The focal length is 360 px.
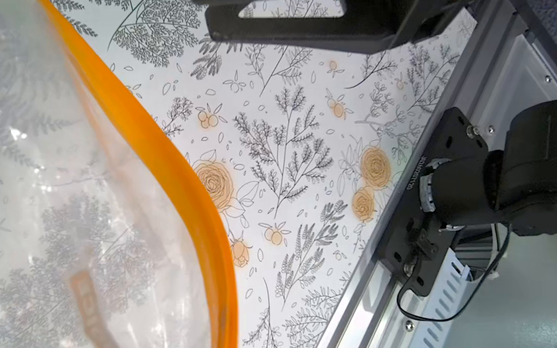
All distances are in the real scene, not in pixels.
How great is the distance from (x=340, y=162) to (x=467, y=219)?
12.8 cm

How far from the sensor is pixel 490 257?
0.425 m

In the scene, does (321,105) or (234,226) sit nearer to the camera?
(234,226)

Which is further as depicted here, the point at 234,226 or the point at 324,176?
the point at 324,176

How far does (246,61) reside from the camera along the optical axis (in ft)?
1.097

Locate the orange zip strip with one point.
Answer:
[154,134]

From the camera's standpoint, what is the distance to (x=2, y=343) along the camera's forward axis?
188 mm

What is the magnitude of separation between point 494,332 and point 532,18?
0.405 meters

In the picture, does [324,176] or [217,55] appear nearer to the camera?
[217,55]

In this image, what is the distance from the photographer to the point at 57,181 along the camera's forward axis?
0.734 ft

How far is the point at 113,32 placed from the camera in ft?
0.880

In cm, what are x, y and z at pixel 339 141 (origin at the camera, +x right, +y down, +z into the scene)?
(5.3, -2.8, 38.1)

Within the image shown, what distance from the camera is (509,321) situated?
47.6 cm

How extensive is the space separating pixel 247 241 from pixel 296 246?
49 millimetres

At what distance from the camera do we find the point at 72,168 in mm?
230

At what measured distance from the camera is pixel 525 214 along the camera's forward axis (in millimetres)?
340

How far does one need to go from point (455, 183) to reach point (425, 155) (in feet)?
0.187

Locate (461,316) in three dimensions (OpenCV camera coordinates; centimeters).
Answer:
(18.4, 14.2, 43.2)
